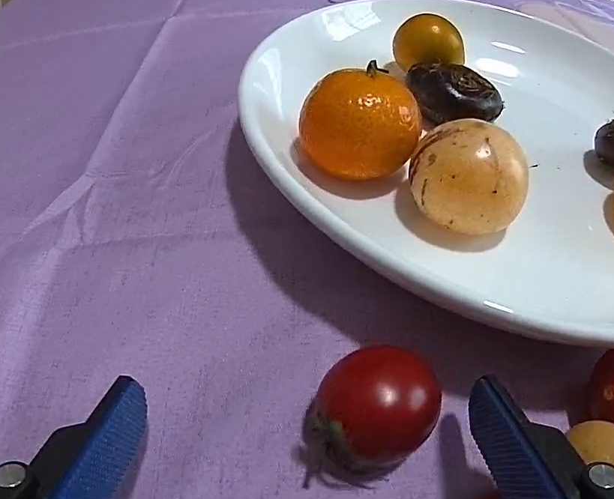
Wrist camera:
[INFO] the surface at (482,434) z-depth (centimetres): 10.3
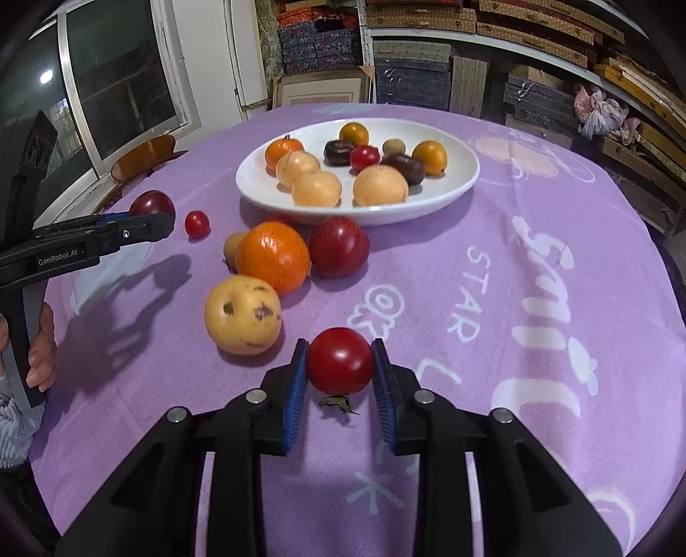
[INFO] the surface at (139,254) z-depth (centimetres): 24.0
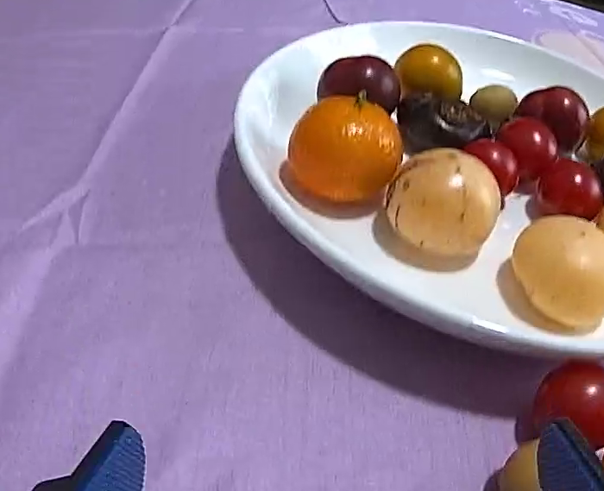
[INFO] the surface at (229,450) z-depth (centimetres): 15.2
